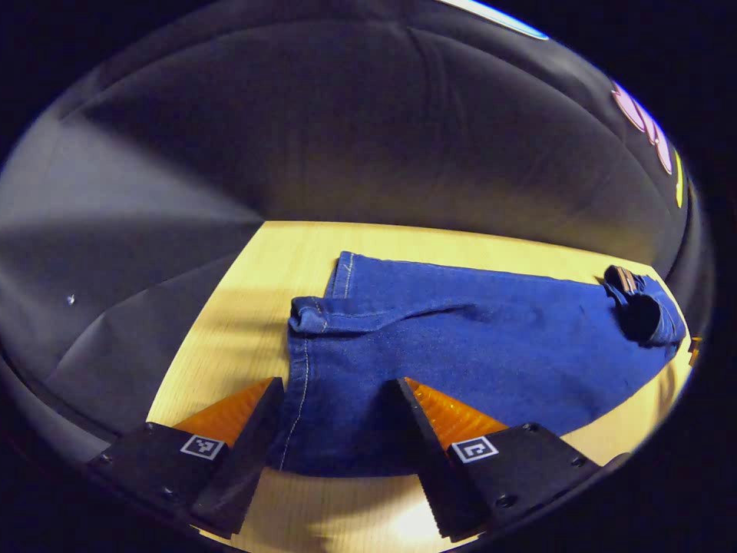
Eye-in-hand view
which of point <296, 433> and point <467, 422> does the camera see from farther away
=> Probably point <296, 433>.
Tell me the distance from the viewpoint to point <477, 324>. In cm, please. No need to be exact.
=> I'd say 18 cm.
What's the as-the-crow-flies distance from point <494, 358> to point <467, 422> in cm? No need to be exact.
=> It comes to 9 cm.
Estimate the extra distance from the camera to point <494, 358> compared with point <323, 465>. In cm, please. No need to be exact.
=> 7 cm.
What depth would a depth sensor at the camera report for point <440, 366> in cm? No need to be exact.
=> About 15 cm.
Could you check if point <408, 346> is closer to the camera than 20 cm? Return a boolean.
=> True
